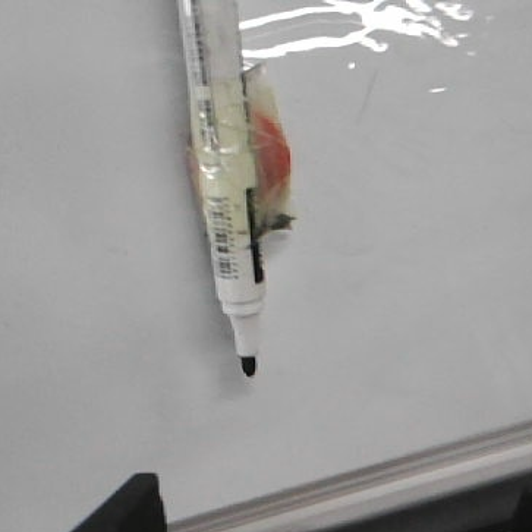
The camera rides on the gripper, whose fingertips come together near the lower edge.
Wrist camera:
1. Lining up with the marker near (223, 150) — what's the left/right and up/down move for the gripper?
The move is 3.1 cm left and 4.6 cm up.
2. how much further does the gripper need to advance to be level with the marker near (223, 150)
About 11.4 cm along the axis.
